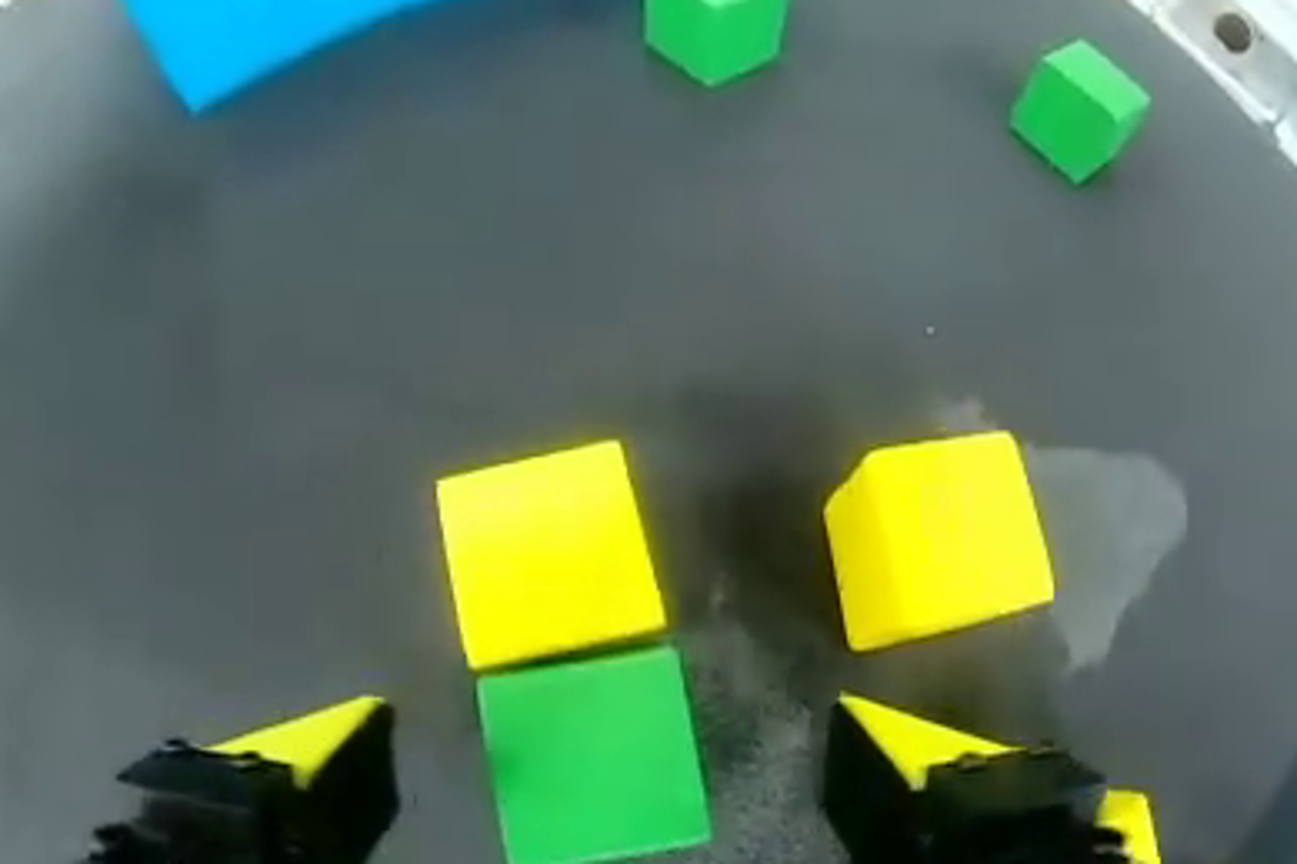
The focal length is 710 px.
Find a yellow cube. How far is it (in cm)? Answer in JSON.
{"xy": [541, 535], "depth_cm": 10.3}
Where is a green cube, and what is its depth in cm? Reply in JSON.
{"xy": [595, 765], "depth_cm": 9.1}
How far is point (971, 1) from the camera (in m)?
0.20
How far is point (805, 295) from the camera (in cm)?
15.0
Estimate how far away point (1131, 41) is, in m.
0.20
